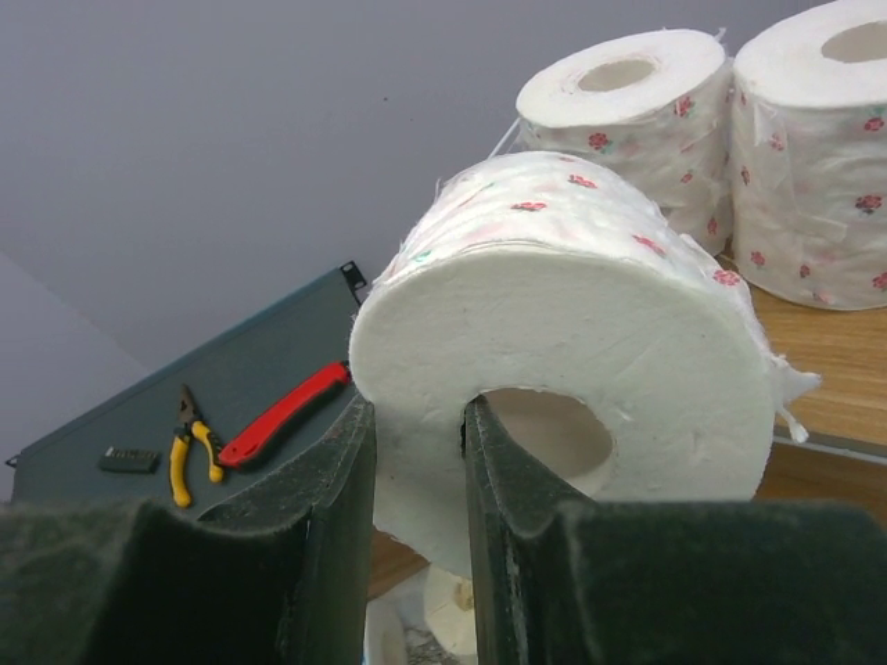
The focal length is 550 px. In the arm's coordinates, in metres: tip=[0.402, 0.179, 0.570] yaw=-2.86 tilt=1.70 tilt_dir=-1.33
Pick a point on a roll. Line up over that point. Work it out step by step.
Roll: pixel (635, 103)
Where the gripper would land: (424, 407)
Offset right in the picture ~ 0.100 m
Offset up in the picture ~ 0.178 m
Picture right, in the arm's axes = (cos(yaw), sin(yaw)) = (cos(-2.86), sin(-2.86)) = (-0.961, -0.278)
Picture up, in the arm's axes = (-sin(yaw), cos(yaw)) = (0.278, -0.961)
Move = offset right * picture right + offset up * picture up = 0.100 * (-0.961, -0.278) + 0.178 * (0.278, -0.961) = (-0.047, -0.199) m
Goal = tip + move = (0.402, 0.179) + (-0.047, -0.199) = (0.355, -0.020) m
Distance to move = sqrt((-0.047)**2 + (-0.199)**2) = 0.204 m
Lined up to begin with (within 0.02 m)? 0.204 >= 0.02, so no
